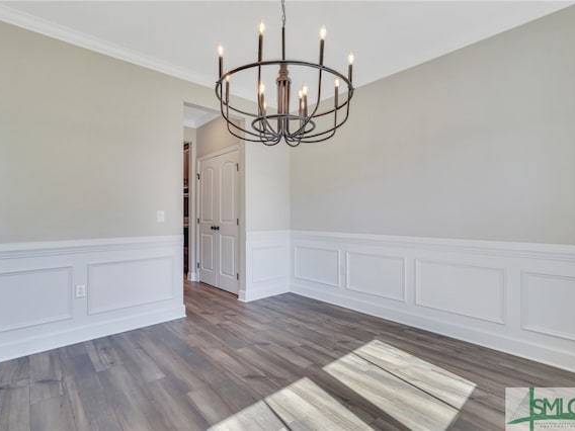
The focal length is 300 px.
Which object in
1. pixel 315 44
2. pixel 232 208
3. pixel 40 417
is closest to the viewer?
pixel 40 417

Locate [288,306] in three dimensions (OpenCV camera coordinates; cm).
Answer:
(1, 114, 376)

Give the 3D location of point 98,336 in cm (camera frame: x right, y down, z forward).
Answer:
(-178, 114, 279)

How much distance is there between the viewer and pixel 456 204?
9.15 ft

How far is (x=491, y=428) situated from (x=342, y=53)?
10.2 ft

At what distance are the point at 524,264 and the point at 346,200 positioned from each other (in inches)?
72.0

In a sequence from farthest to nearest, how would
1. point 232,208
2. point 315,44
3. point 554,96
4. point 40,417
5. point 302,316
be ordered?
point 232,208 → point 302,316 → point 315,44 → point 554,96 → point 40,417

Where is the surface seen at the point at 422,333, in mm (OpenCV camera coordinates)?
(1313, 1147, 2909)

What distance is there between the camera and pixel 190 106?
11.5 feet

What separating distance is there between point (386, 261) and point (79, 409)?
2883 mm

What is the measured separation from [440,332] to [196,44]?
3.59 metres

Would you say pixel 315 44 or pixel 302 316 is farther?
pixel 302 316

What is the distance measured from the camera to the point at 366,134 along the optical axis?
3483 millimetres

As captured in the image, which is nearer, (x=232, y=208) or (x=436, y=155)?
(x=436, y=155)

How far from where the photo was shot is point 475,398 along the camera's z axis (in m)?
1.89

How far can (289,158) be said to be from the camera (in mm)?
4418

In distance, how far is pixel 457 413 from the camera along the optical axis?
5.72 feet

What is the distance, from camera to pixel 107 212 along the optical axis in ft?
9.39

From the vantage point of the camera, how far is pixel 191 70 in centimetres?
329

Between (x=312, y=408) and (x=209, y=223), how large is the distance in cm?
351

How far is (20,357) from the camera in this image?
2.40 metres

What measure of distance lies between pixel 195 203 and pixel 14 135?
2.83 metres

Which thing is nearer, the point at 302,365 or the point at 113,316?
the point at 302,365
